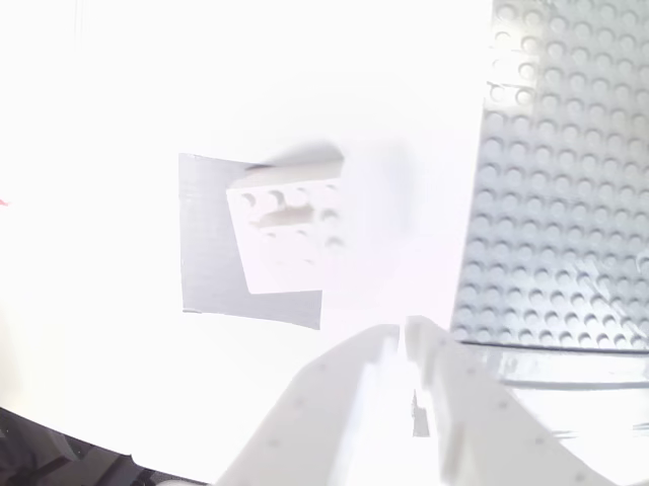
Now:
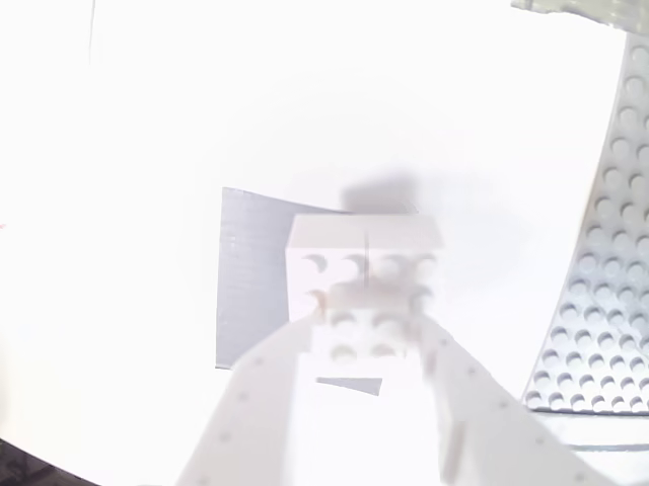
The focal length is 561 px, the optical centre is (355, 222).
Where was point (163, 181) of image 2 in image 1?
[134, 152]
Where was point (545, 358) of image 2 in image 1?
[462, 290]
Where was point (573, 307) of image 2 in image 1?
[480, 240]
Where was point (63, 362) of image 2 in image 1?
[57, 321]
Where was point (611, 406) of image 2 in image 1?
[539, 339]
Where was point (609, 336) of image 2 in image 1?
[522, 268]
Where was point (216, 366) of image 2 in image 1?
[184, 309]
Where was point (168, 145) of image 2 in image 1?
[137, 123]
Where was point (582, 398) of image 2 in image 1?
[507, 330]
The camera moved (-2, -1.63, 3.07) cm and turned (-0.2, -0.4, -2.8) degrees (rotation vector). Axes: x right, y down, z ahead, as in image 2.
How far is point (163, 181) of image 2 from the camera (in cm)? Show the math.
In image 1: (134, 152)
Lens distortion: too large to triangulate
Depth by eye ≈ 14.0 cm
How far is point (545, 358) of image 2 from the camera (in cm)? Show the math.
In image 1: (462, 290)
Lens distortion: too large to triangulate
Depth by eye ≈ 15.0 cm
